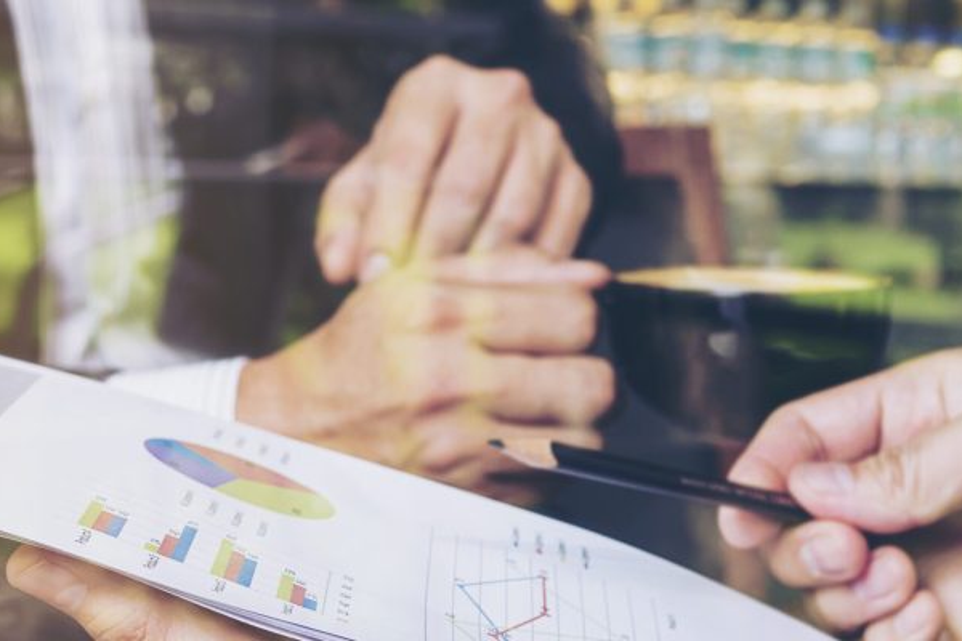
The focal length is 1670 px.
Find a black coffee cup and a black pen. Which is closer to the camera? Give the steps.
Black coffee cup: pixel (739, 342), depth ≈ 66.6 cm
Black pen: pixel (648, 478), depth ≈ 55.7 cm
Compare the depths: 55.7 < 66.6
Closer to the camera: black pen
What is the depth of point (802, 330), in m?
0.659
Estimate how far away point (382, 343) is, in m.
0.728
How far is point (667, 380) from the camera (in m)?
0.676
